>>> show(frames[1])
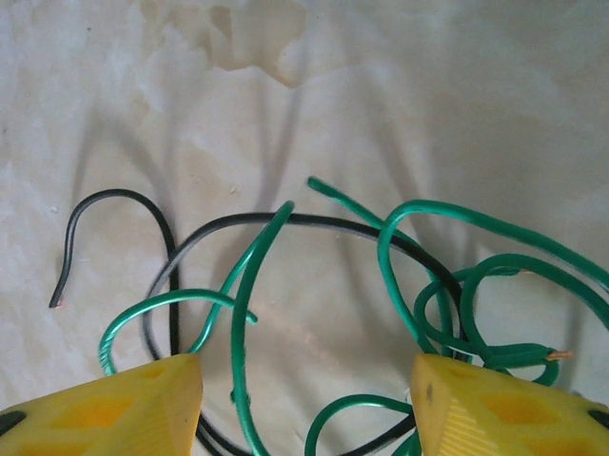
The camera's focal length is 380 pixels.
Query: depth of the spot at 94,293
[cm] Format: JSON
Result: {"answer_cm": 16.8}
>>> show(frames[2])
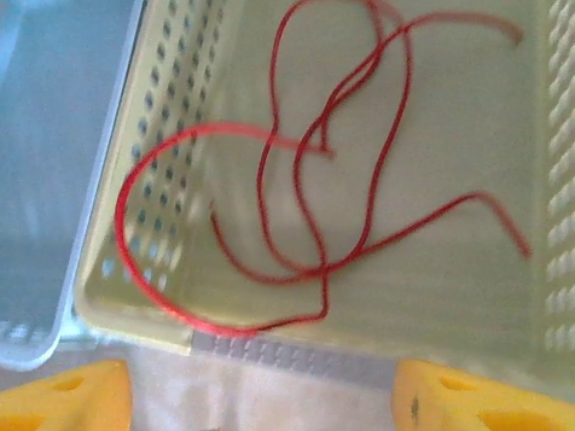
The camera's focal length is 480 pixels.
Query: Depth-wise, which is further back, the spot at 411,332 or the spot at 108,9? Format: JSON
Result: {"answer": "spot at 108,9"}
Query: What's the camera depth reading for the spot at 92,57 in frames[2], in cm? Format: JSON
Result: {"answer_cm": 36.2}
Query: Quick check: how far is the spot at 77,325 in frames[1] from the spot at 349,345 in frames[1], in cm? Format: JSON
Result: {"answer_cm": 13.5}
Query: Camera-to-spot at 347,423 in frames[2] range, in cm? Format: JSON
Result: {"answer_cm": 24.2}
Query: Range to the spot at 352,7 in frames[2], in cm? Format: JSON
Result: {"answer_cm": 30.6}
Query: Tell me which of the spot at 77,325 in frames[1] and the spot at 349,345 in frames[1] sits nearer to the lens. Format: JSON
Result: {"answer": "spot at 349,345 in frames[1]"}
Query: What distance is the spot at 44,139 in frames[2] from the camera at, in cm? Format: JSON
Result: {"answer_cm": 35.3}
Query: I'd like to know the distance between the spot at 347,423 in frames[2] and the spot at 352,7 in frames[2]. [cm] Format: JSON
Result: {"answer_cm": 24.7}
